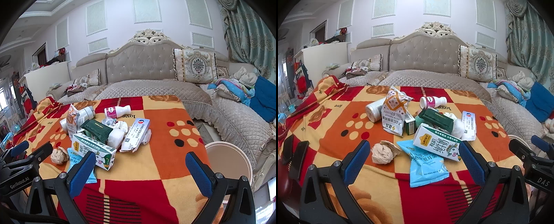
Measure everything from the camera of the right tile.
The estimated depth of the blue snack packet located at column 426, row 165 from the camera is 8 in.
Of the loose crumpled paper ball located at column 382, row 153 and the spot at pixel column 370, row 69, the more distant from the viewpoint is the spot at pixel column 370, row 69.
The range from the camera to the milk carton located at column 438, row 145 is 8 in.
